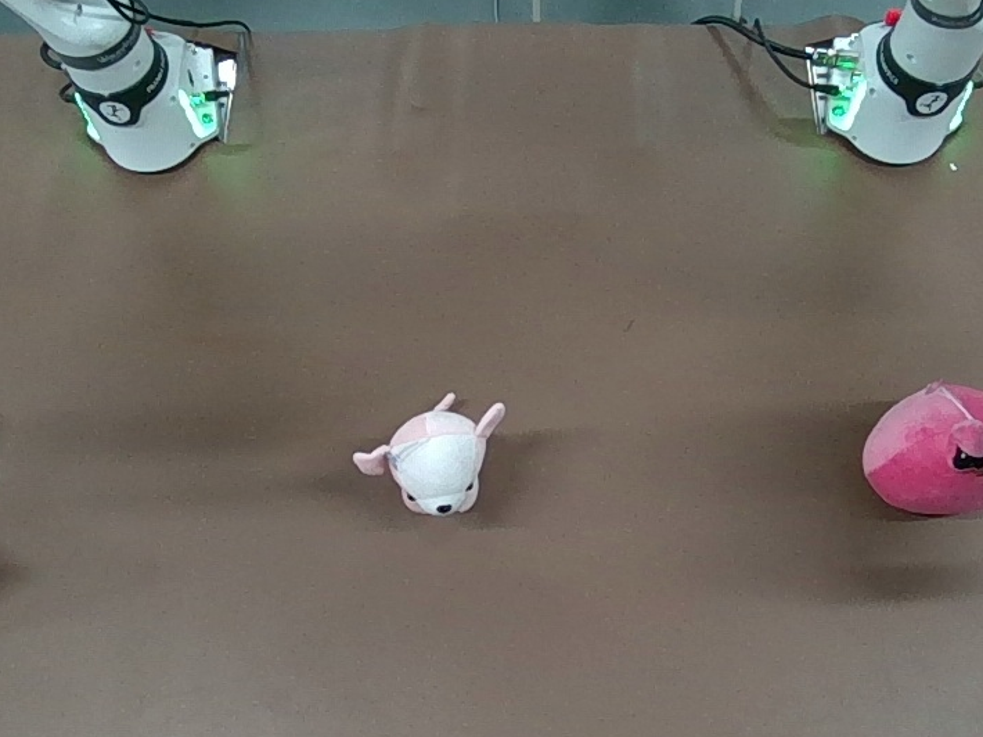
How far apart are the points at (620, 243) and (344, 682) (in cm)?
67.3
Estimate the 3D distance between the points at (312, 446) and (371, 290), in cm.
23.3
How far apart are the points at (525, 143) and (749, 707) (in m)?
0.80
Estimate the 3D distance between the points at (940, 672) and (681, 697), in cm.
29.7
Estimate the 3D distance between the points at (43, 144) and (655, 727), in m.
1.16
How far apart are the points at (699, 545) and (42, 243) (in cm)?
97.1
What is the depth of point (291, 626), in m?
1.07
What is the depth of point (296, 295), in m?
1.22
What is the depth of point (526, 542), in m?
1.10
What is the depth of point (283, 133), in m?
1.31
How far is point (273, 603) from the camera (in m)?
1.08
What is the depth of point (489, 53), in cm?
134.9
